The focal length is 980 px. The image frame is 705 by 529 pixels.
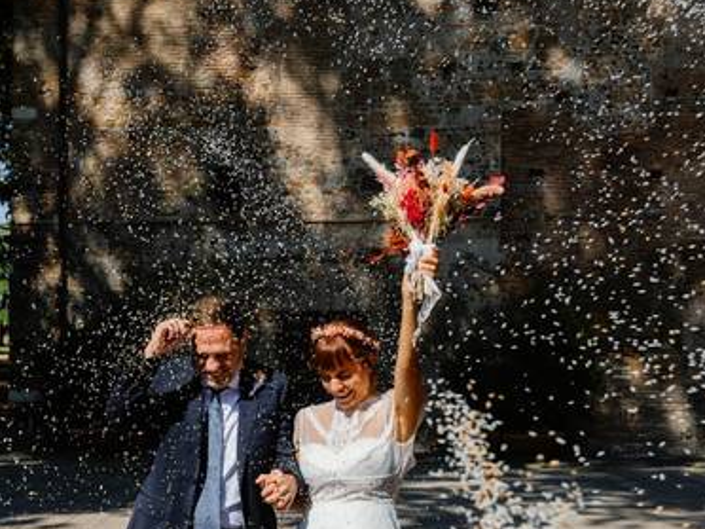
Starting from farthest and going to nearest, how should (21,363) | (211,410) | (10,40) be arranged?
(10,40), (21,363), (211,410)

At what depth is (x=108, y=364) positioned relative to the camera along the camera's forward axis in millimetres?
18292

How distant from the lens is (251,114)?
19.4 meters

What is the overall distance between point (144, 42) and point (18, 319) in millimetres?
5926

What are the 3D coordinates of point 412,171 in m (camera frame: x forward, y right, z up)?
(4.48, 0.24, 0.39)

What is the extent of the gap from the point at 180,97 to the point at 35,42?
10.3 feet

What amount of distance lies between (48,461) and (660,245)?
11.8 metres

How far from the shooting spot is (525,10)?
19.5 meters

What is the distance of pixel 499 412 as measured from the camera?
18278mm

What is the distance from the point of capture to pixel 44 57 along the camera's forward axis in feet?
64.0

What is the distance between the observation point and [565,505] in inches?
527

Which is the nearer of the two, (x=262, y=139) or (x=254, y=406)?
(x=254, y=406)

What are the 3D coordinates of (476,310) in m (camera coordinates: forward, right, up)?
(19.00, 2.27, -0.91)

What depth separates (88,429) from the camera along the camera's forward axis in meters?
17.4

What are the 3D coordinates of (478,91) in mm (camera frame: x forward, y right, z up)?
(19630, 2276, 3156)

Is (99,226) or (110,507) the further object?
(99,226)

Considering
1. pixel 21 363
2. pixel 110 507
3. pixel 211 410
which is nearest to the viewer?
pixel 211 410

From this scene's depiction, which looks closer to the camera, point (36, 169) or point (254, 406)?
point (254, 406)

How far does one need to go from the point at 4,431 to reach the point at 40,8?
852 cm

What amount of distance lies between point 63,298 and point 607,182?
34.4 ft

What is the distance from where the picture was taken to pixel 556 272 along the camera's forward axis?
19140 millimetres

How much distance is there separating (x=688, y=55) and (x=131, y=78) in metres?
10.3

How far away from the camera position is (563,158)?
1935 centimetres
